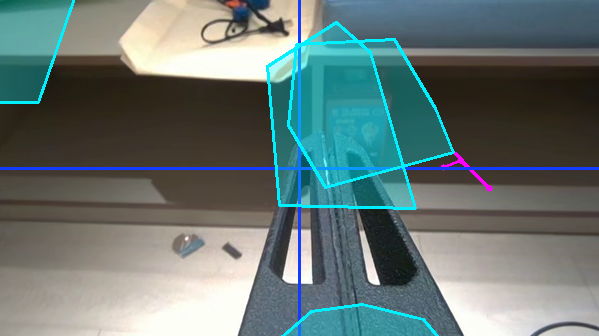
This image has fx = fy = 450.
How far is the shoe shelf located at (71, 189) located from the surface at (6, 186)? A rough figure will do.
15 centimeters
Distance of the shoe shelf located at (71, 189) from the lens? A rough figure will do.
100 centimeters
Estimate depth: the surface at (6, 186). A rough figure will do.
101 centimeters
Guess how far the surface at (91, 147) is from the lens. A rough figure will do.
110 centimeters
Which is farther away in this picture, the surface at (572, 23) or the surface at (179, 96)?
the surface at (179, 96)
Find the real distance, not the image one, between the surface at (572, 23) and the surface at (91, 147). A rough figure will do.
102 centimeters
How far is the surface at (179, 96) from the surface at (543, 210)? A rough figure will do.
92 centimeters
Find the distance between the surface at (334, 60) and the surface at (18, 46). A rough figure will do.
54 centimeters
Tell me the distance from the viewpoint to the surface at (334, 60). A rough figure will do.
73 centimeters
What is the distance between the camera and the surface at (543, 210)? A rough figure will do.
93 centimeters
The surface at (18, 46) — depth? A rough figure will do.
76 centimeters
